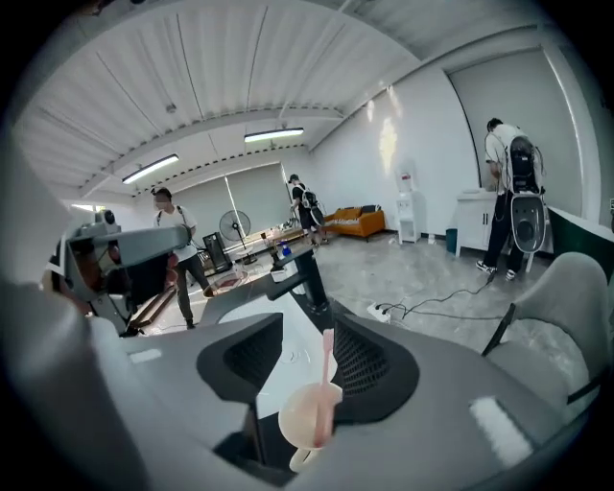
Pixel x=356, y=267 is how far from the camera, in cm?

207 cm.

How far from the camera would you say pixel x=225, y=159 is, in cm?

330 cm.

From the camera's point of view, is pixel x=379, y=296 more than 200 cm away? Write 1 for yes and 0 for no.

0

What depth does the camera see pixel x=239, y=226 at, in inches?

139 in.

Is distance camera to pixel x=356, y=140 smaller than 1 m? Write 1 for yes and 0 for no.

0

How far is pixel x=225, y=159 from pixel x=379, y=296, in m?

4.54 m.

